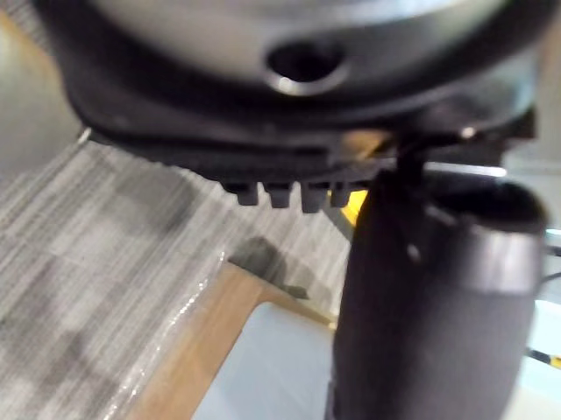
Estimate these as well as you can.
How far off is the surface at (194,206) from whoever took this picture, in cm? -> 70 cm
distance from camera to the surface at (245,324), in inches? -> 22 in
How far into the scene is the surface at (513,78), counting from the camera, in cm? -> 5 cm
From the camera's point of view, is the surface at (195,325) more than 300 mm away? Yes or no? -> yes
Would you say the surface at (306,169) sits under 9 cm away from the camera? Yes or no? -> yes
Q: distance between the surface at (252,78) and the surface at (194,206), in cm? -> 70 cm
